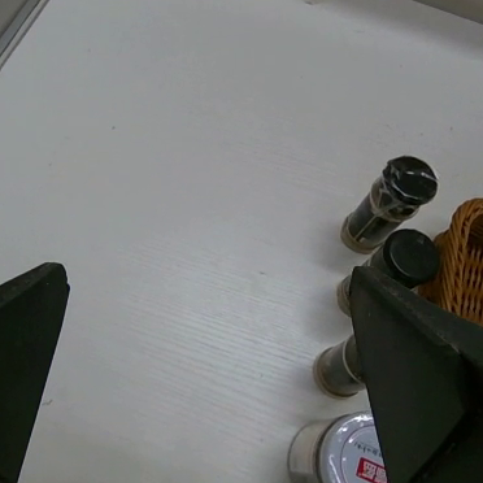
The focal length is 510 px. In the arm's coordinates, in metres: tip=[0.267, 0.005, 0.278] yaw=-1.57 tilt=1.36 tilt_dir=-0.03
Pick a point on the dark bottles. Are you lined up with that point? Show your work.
Dark bottles: pixel (390, 199)
Where the gripper would land if lowered vertically: (161, 401)
Offset right in the image ≈ 0.157 m
Offset up in the image ≈ 0.135 m
Image right, in the arm's axes = (cos(yaw), sin(yaw)) = (cos(-1.57), sin(-1.57)) = (0.001, -1.000)
Image up, in the arm's axes = (-sin(yaw), cos(yaw)) = (1.000, 0.001)
Move = offset right · image right + offset up · image up = 0.157 · (0.001, -1.000) + 0.135 · (1.000, 0.001) = (0.135, -0.157) m
New position = tip + move = (0.267, 0.005) + (0.135, -0.157) = (0.402, -0.152) m
Length of the move = √(0.135² + (-0.157)²) = 0.207 m
Lined up (within 0.02 m)? 0.207 ≥ 0.02, so no
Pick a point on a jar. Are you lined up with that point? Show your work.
Jar: pixel (353, 469)
Where the gripper would land if lowered vertically: (161, 401)
Offset right in the image ≈ 0.109 m
Offset up in the image ≈ -0.047 m
Image right, in the arm's axes = (cos(yaw), sin(yaw)) = (cos(-1.57), sin(-1.57)) = (0.001, -1.000)
Image up, in the arm's axes = (-sin(yaw), cos(yaw)) = (1.000, 0.001)
Move = offset right · image right + offset up · image up = 0.109 · (0.001, -1.000) + (-0.047) · (1.000, 0.001) = (-0.047, -0.109) m
New position = tip + move = (0.267, 0.005) + (-0.047, -0.109) = (0.220, -0.104) m
Length of the move = √((-0.047)² + (-0.109)²) = 0.119 m
Lined up (within 0.02 m)? 0.119 ≥ 0.02, so no
